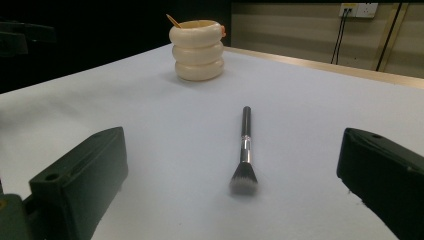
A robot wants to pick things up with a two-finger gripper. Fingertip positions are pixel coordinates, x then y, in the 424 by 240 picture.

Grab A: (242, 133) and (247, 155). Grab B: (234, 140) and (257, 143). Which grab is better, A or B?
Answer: B

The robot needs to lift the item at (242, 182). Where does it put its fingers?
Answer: [[232, 142], [259, 144]]

